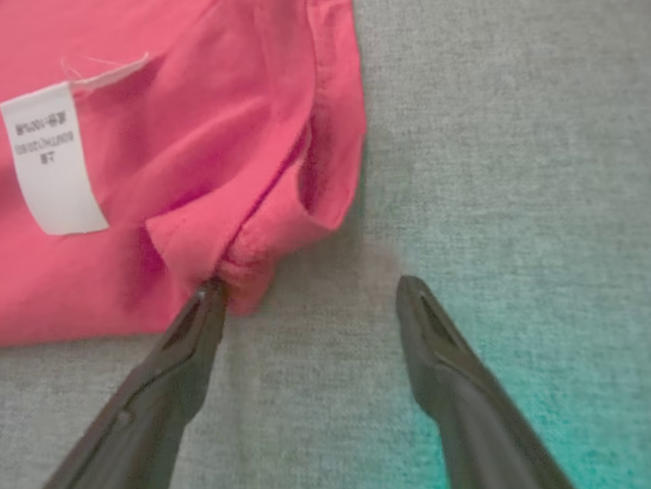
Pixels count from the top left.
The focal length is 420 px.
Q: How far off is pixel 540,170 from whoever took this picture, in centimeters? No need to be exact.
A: Somewhere near 11cm.
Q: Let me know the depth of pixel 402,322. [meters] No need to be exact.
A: It's roughly 0.09m from the lens.
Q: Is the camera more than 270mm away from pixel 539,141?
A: No
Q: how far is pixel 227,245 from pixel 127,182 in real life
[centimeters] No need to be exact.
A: Close to 3cm.
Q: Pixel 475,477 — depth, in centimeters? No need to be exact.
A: It's roughly 6cm from the lens.
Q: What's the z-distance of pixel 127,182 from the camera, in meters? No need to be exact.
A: The depth is 0.11m.
